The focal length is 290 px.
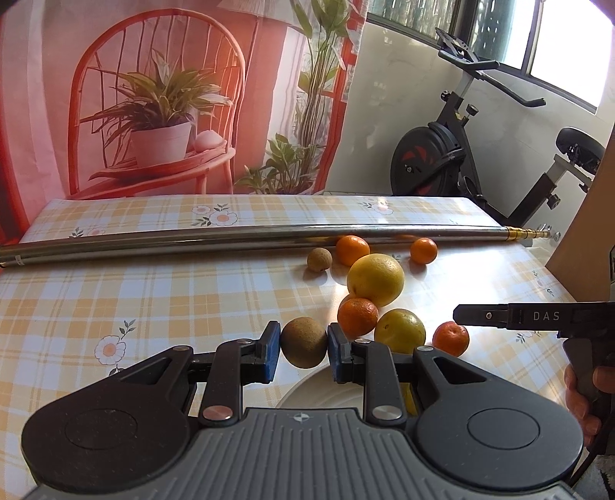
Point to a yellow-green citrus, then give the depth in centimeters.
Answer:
(399, 330), 23.0 centimeters

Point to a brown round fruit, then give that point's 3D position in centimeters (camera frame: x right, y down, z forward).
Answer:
(303, 342), at (0.1, 3.9, 13.4)

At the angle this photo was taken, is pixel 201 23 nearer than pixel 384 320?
No

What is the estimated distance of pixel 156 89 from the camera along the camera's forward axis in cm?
42.9

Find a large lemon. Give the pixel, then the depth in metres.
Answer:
[376, 279], 0.267 metres

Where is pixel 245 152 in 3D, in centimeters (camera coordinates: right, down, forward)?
(-15.5, -29.6, 73.9)

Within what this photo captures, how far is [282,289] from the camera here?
0.297 m

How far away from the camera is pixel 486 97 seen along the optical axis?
3.474ft

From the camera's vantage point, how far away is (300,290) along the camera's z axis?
0.302 m

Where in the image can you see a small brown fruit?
[318, 260]

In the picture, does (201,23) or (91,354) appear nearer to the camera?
(91,354)

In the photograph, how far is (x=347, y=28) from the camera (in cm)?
70.1

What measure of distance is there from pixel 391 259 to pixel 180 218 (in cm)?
27.6

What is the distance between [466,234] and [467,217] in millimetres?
140

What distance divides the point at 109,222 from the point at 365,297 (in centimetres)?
34.5

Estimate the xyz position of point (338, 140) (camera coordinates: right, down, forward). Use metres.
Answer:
(0.140, -0.462, 1.029)

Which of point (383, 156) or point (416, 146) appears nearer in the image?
point (416, 146)

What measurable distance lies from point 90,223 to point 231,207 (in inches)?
8.47

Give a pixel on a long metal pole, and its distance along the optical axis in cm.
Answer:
(230,239), 31.3 cm

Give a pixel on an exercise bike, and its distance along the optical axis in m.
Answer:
(461, 153), 1.020 m

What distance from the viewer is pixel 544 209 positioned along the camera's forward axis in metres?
0.748

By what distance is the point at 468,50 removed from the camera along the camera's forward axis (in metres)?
0.907

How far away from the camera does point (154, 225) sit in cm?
34.3
